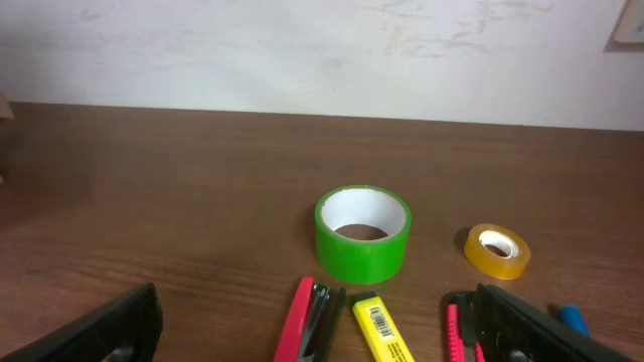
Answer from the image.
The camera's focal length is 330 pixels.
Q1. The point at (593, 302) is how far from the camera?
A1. 278 millimeters

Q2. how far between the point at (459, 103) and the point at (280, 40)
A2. 335 millimeters

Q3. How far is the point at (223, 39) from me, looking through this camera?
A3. 583 millimeters

